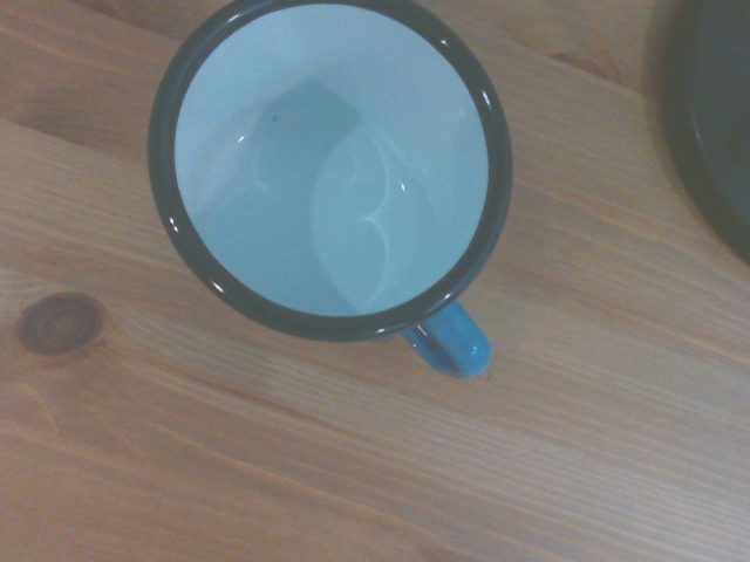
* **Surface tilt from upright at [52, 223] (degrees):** 90°
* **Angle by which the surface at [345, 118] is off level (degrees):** 12°
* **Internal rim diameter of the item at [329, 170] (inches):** 3 in
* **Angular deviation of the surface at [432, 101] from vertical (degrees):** 2°
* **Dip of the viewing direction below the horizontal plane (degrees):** 79°
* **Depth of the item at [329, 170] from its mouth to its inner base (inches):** 3 in
